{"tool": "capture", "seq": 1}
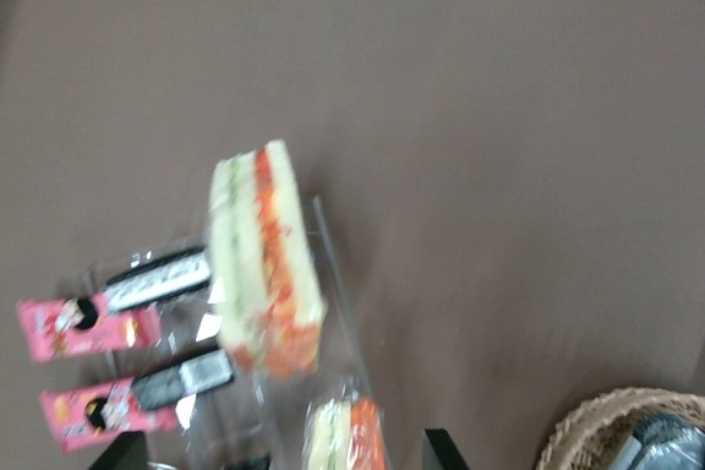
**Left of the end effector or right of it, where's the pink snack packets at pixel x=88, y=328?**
left

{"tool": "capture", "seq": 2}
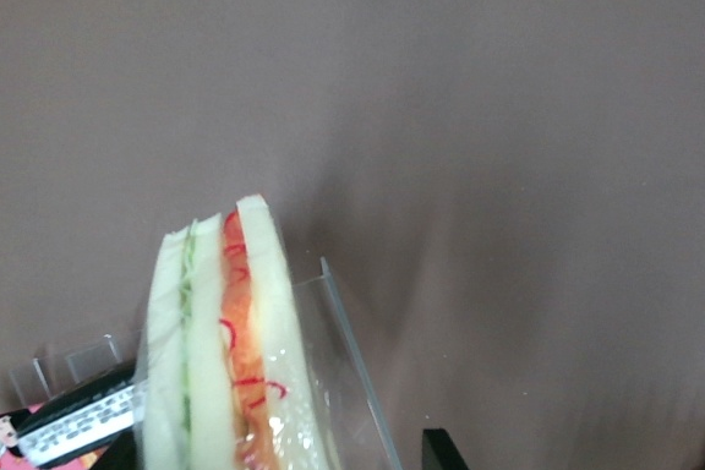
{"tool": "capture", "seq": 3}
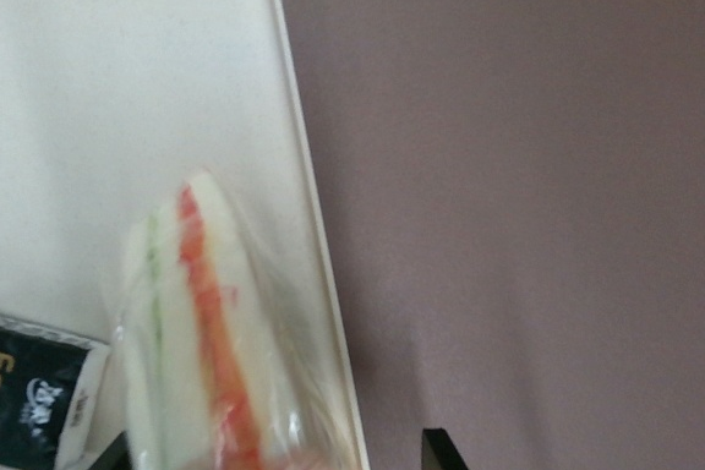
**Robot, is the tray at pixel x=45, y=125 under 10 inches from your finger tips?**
yep

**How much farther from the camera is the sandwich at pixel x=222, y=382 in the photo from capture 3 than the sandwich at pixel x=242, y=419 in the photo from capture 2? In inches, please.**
0.8 inches

